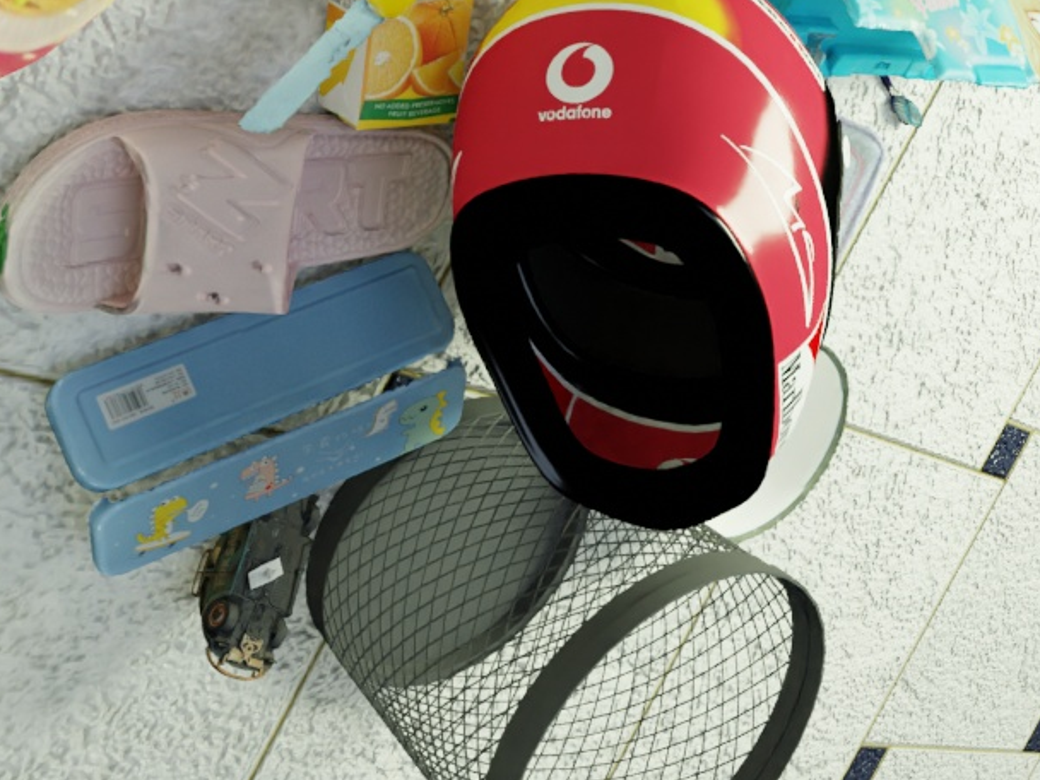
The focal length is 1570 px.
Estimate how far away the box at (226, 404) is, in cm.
80.7
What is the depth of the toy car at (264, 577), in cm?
84.8
